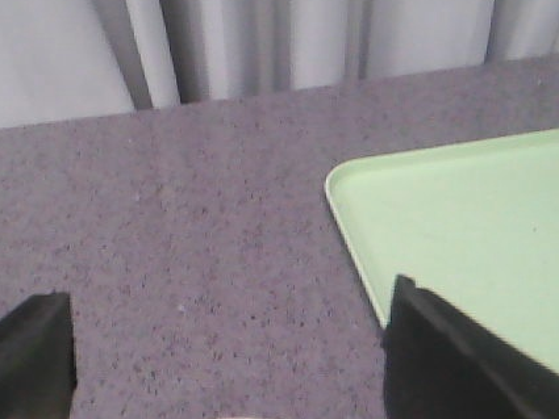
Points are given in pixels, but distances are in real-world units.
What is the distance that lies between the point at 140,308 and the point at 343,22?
1.102 ft

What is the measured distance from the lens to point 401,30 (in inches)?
24.71

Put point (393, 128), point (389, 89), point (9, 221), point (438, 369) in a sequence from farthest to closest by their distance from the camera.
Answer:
point (389, 89) → point (393, 128) → point (9, 221) → point (438, 369)

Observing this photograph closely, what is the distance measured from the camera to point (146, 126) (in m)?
0.586

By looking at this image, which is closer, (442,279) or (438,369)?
(438,369)

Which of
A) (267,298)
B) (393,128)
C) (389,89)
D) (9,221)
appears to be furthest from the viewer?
(389,89)

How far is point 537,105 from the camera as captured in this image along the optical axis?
59.0cm

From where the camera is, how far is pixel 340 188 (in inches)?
19.91

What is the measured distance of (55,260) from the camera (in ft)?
1.508

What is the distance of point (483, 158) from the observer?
0.527 m

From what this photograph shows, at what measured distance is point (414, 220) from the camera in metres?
0.478

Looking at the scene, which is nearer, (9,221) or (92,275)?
(92,275)

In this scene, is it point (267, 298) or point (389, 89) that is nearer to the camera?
point (267, 298)

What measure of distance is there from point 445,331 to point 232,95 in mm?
552

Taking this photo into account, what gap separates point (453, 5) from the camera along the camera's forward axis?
1.990 feet

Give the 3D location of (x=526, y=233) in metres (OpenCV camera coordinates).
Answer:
(0.168, 0.016, 0.462)

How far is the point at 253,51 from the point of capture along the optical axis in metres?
0.623

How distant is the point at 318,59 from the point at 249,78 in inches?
2.79

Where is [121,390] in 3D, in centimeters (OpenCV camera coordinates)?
(-9.4, 10.8, 38.2)

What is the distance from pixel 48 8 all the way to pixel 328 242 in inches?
12.06

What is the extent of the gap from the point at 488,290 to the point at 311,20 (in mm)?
296

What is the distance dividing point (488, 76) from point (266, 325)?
36.1 cm

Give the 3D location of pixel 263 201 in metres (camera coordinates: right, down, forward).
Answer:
(-0.012, -0.006, 0.502)
